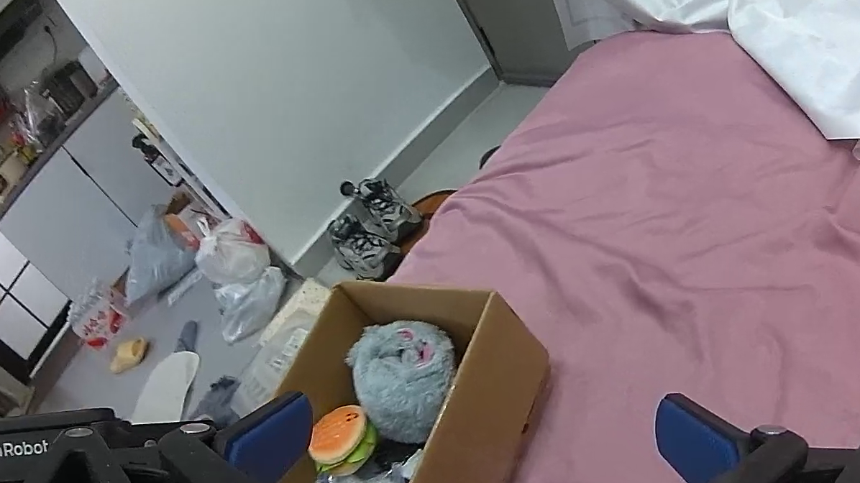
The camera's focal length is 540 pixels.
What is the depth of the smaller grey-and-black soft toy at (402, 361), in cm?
37.6
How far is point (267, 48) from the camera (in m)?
1.235
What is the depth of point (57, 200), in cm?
180.4
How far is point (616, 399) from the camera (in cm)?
33.7
